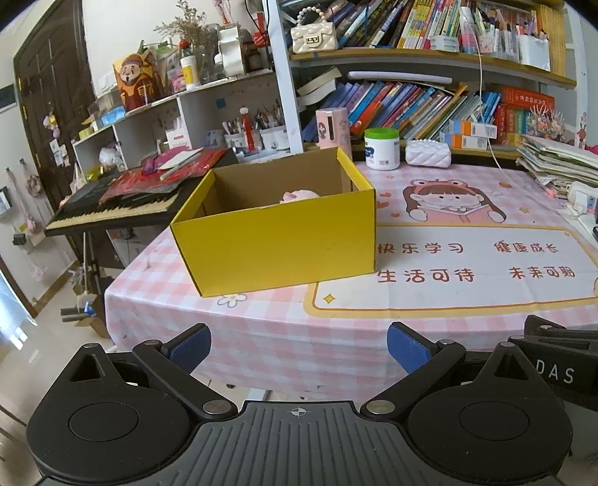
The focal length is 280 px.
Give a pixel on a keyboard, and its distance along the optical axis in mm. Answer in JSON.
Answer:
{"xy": [112, 209], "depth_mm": 763}

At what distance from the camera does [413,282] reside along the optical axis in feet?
1.101

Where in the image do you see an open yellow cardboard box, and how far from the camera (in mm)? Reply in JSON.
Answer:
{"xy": [276, 243], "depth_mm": 325}

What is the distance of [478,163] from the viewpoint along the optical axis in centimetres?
68.4

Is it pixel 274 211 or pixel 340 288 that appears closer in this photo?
pixel 274 211

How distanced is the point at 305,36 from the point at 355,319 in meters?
0.727

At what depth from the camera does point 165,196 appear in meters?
0.718

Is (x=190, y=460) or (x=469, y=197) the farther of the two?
(x=469, y=197)

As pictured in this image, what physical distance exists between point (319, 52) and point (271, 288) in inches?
25.79

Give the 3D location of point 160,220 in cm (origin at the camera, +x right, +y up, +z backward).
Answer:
(-37.1, 10.0, -67.3)

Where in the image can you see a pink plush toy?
[299,195]

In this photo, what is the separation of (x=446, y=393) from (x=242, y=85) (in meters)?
1.203

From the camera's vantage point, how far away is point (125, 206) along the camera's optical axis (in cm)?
70.6

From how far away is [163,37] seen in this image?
2.726 ft

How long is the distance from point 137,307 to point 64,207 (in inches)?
41.29

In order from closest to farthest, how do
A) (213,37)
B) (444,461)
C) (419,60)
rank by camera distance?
(444,461)
(419,60)
(213,37)

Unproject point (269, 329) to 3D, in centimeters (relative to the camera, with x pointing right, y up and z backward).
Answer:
(-3.8, -8.7, -33.0)

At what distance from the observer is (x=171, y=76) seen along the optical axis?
789 mm

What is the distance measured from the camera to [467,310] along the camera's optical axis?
282mm

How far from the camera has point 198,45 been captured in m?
0.732
